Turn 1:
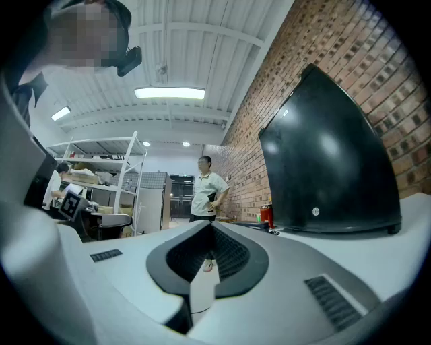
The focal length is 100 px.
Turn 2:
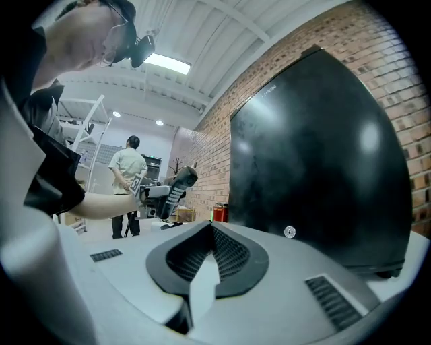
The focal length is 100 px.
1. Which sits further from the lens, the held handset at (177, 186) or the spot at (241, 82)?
Of the spot at (241, 82) and the held handset at (177, 186), the more distant from the viewpoint is the spot at (241, 82).
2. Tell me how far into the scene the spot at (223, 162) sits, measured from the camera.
The depth of the spot at (223, 162) is 1.09 m.
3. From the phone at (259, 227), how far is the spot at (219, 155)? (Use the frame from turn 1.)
The phone at (259, 227) and the spot at (219, 155) sit about 2.65 m from each other.
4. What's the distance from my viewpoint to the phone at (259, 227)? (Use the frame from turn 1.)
The z-distance from the camera to the phone at (259, 227) is 0.29 m.
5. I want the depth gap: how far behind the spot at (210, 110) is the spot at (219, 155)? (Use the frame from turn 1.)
The front-to-back separation from the spot at (210, 110) back to the spot at (219, 155) is 0.70 m.
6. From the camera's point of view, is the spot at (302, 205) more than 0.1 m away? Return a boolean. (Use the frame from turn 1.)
true
